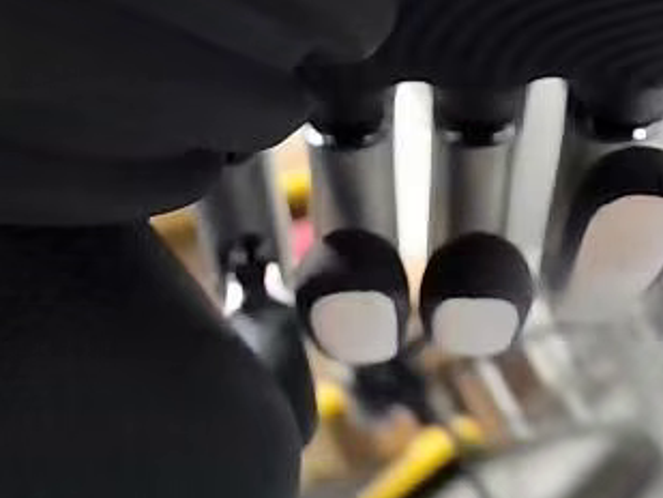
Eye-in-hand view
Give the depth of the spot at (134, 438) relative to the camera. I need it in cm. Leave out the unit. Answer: 9.2
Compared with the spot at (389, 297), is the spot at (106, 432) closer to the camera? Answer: Yes
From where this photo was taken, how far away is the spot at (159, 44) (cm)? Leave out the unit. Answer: 6.5
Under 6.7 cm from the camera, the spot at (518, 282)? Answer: No
